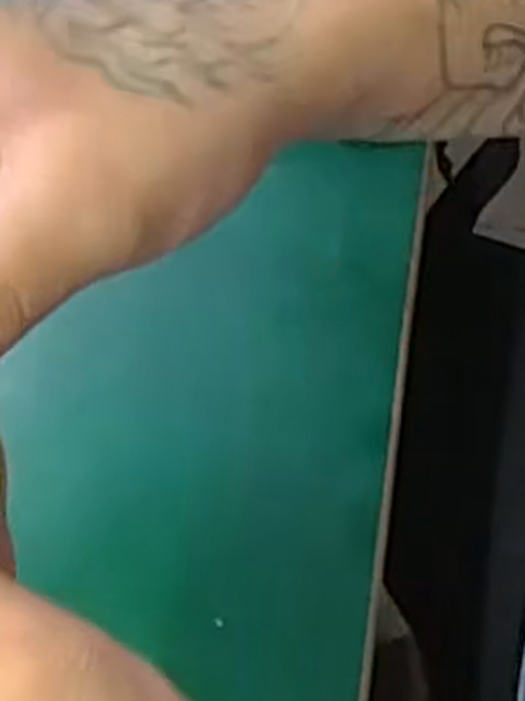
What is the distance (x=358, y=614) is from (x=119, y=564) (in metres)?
0.087

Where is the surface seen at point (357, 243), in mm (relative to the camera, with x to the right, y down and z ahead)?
(38, -43, 474)

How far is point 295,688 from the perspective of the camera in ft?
1.361

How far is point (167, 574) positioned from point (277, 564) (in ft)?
0.133

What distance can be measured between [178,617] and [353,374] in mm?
113

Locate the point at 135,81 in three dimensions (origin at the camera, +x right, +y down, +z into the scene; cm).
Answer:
(-2.7, -5.7, 24.7)

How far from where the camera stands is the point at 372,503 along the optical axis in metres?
0.446

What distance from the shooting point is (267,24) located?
0.868 feet

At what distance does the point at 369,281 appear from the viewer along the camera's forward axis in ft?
1.549

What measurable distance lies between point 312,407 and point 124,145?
0.742 feet

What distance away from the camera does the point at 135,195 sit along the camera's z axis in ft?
0.785

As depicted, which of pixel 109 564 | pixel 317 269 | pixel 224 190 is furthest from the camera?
pixel 317 269

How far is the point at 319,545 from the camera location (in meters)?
0.438

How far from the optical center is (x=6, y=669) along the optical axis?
0.197 m

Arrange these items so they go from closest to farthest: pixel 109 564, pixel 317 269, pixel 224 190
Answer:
1. pixel 224 190
2. pixel 109 564
3. pixel 317 269

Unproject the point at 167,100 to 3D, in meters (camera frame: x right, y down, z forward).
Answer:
(-0.020, -0.053, 0.247)

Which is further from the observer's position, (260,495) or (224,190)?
(260,495)

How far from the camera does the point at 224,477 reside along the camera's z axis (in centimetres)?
43.9

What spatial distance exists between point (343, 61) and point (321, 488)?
0.210m

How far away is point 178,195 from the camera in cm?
24.6

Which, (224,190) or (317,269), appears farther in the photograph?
(317,269)

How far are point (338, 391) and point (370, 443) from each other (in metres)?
0.023
